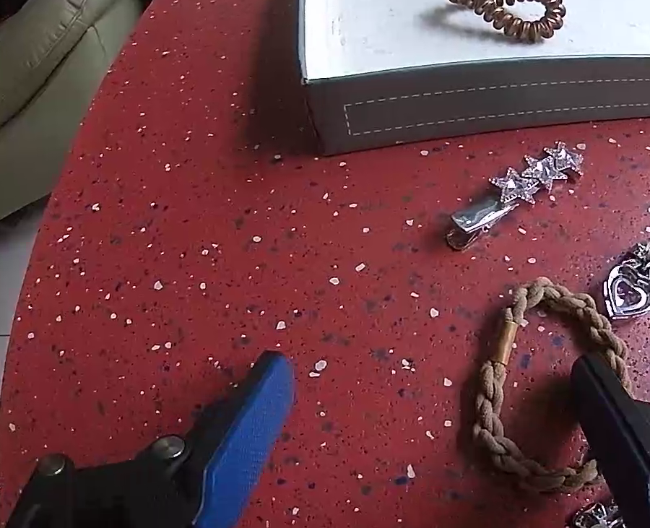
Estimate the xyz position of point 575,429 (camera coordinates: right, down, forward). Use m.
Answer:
(0.067, 0.048, 0.103)

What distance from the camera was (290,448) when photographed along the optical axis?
0.121m

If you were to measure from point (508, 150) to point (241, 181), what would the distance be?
10.6 cm

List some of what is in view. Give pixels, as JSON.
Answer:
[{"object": "rope bracelet", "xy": [534, 381]}]

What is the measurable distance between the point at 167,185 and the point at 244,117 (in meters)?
0.047

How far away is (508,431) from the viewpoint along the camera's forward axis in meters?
0.108

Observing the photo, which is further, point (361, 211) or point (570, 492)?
point (361, 211)

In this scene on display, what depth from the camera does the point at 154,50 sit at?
25.7 centimetres

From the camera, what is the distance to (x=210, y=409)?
9.5cm

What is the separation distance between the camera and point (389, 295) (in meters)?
0.137

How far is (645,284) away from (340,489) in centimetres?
11.1

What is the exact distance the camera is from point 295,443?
0.400 feet

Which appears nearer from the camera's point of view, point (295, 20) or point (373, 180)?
point (373, 180)

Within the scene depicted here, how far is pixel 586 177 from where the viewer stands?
0.142 metres

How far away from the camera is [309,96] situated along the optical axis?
14.4 centimetres

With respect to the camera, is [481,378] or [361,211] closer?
[481,378]

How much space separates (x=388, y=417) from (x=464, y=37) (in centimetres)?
17.6

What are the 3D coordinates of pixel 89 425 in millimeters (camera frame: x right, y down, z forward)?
(-89, 58, 139)
